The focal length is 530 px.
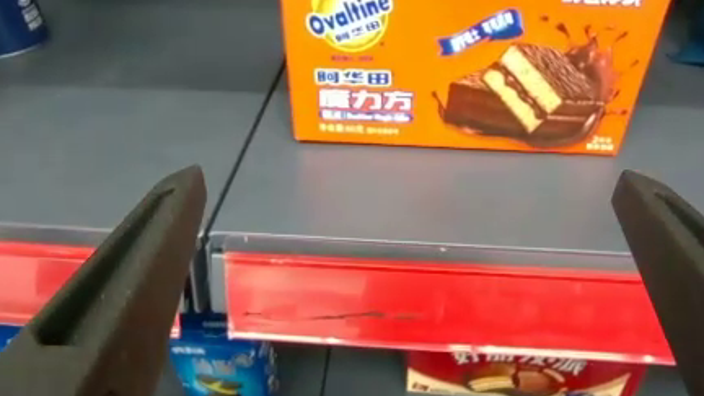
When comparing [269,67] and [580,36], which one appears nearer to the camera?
[580,36]

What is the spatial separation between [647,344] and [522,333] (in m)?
0.058

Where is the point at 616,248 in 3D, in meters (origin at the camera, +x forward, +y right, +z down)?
(0.236, 0.121, 0.023)

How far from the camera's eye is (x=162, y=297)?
0.100 meters

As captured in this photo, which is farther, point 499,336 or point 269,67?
point 269,67

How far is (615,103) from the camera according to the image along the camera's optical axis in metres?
0.278

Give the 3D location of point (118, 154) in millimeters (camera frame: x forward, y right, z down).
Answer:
(309, -133, -25)

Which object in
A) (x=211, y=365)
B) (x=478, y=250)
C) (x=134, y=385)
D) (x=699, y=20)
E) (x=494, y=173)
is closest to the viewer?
(x=134, y=385)

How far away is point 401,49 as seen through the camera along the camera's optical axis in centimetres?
27.4

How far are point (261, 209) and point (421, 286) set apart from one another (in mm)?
88

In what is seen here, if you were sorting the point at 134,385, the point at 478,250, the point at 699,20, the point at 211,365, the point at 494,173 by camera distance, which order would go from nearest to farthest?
the point at 134,385 < the point at 478,250 < the point at 494,173 < the point at 699,20 < the point at 211,365

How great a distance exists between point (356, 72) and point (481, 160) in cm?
8.6

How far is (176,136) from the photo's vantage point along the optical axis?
32.4cm

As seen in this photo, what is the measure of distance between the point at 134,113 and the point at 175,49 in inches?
3.79

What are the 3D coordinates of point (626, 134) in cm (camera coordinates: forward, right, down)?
(31.3, 16.6, -3.8)

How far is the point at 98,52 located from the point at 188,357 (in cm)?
32.1

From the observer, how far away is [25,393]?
69mm

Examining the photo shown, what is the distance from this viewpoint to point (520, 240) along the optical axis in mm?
242

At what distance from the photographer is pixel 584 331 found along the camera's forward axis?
23.9 centimetres

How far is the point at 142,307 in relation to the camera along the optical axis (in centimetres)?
9.1

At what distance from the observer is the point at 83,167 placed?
0.979 ft

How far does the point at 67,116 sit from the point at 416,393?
1.589ft

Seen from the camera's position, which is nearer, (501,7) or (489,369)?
(501,7)
